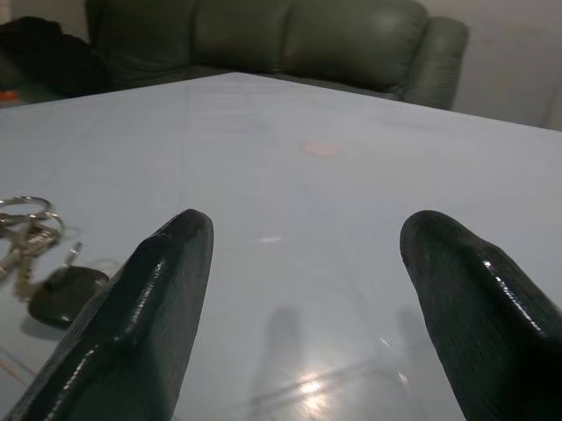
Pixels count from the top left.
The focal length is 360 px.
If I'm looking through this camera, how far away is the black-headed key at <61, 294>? 182 mm
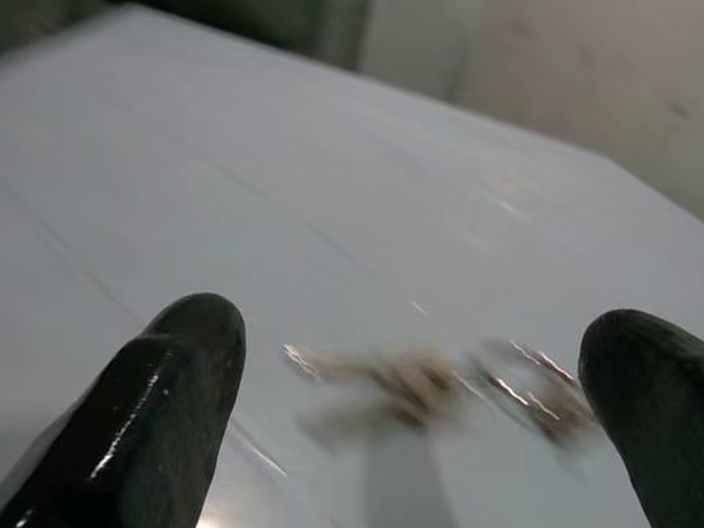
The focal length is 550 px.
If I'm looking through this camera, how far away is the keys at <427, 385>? 194 mm
